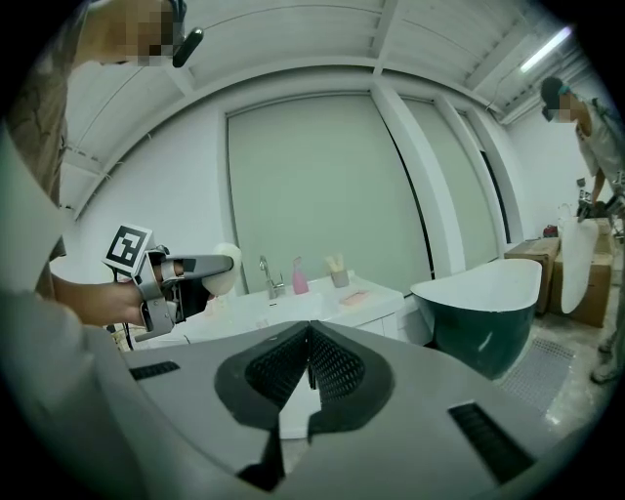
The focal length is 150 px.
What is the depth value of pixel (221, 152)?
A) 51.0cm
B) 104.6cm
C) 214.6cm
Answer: B
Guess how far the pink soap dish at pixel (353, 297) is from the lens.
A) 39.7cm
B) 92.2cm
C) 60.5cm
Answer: C
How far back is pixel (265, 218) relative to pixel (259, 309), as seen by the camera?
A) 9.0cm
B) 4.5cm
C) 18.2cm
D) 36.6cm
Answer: D
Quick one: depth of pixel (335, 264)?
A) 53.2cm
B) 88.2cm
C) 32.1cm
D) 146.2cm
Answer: B
